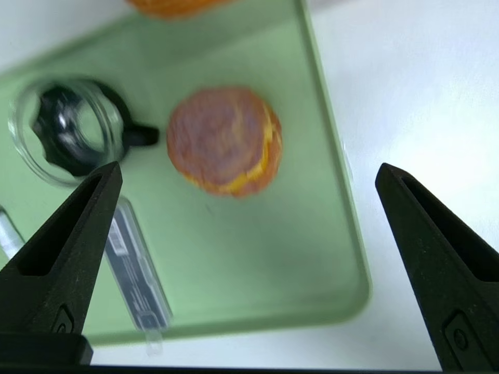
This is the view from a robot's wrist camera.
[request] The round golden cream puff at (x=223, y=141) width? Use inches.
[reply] 2.9 inches
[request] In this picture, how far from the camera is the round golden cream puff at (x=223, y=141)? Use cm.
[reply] 20.3 centimetres
